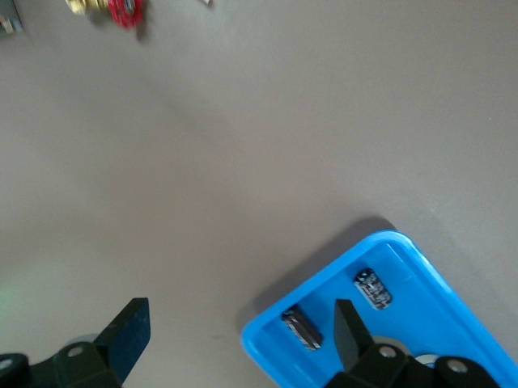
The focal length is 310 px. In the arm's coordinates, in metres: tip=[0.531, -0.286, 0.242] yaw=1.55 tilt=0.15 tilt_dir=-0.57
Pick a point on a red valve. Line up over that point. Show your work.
Red valve: at (126, 15)
Spot straight below the gripper: (268, 203)
Gap right in the picture ≈ -0.152 m
Gap up in the picture ≈ 0.219 m
Picture right, in the arm's axes = (cos(yaw), sin(yaw)) = (cos(1.55), sin(1.55)) = (0.021, 1.000)
Picture up, in the arm's axes = (-sin(yaw), cos(yaw)) = (-1.000, 0.021)
Move = gap right · picture right + gap up · picture up = -0.152 · (0.021, 1.000) + 0.219 · (-1.000, 0.021) = (-0.222, -0.147) m
Goal = tip + move = (0.531, -0.286) + (-0.222, -0.147) = (0.309, -0.433) m
Length of the move = √((-0.222)² + (-0.147)²) = 0.266 m
Lined up to begin with (within 0.02 m)? 0.266 ≥ 0.02, so no
